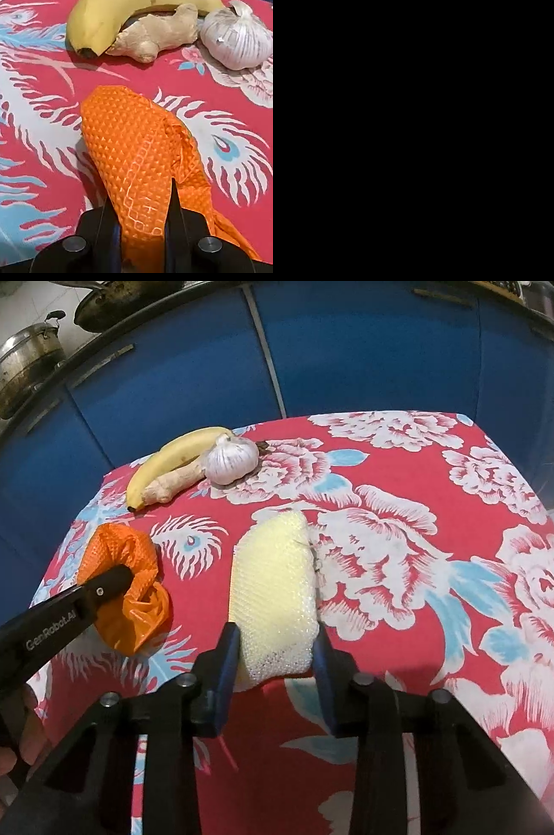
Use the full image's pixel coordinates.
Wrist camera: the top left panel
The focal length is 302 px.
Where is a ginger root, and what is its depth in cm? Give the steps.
Pixel: (162, 30)
Opposite edges: (144, 15), (160, 51)
Size in the image = √((160 − 144)² + (51 − 15)²) = 39 px
True size ≈ 2.7 cm
Distance = focal length × true size / size in the image = 302 × 2.7 / 39 = 20.9 cm
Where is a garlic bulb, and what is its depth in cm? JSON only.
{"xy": [238, 38], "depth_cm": 19.4}
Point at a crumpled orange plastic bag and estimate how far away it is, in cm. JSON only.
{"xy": [143, 160], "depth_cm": 9.9}
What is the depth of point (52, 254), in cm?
7.3
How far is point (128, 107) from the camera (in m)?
0.112
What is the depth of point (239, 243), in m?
0.127
